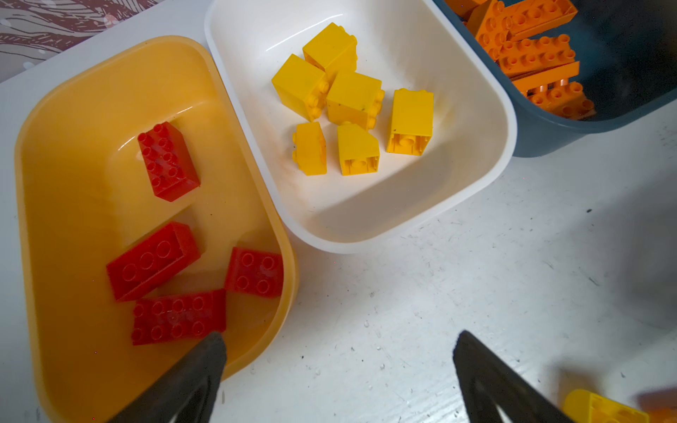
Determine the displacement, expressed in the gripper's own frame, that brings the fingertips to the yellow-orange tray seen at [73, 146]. Left: 23.7 cm, then up: 3.7 cm, then forward: 15.1 cm
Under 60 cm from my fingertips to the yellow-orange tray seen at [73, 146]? Yes
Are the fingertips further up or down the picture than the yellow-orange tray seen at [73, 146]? Down
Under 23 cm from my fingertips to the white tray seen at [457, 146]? Yes
